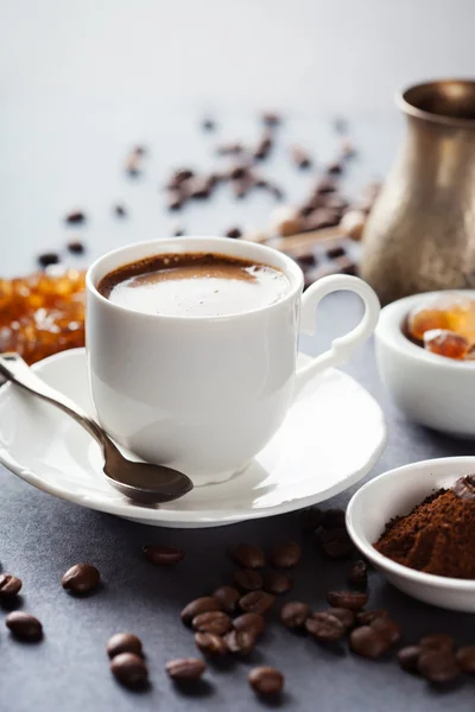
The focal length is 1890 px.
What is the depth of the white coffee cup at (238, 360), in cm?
57.6
